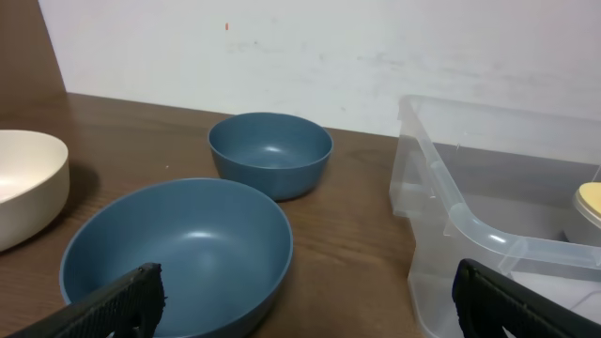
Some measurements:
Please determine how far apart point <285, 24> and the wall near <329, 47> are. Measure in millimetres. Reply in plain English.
Taking depth into account, point <285, 24> and the wall near <329, 47> are 83 mm apart.
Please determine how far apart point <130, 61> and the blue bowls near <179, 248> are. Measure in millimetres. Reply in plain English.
Taking depth into account, point <130, 61> and the blue bowls near <179, 248> are 451 mm apart.
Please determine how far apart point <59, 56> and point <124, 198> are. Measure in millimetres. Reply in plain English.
Taking depth into account, point <59, 56> and point <124, 198> are 510 mm apart.
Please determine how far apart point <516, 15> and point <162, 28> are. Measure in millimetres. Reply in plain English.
Taking depth into account, point <516, 15> and point <162, 28> are 591 mm apart.
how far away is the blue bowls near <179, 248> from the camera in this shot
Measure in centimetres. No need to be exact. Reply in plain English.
In this image, the depth of the blue bowls near <179, 248> is roughly 30 cm.
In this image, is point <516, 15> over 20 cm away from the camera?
yes
